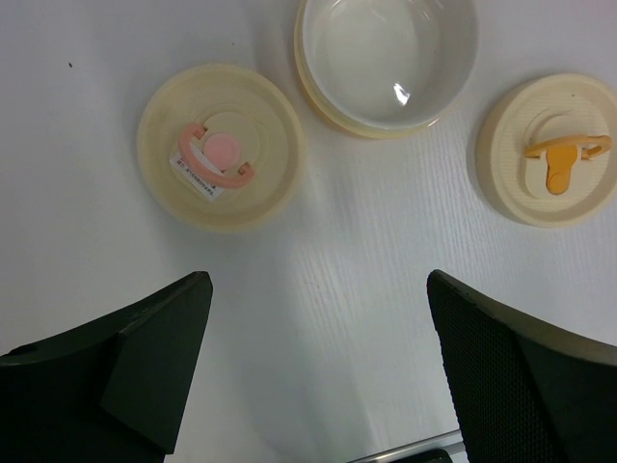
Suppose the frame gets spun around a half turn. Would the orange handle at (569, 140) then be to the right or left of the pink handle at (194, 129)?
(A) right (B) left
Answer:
B
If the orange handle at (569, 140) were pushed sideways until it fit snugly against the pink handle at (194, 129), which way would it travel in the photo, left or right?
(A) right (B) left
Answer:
B
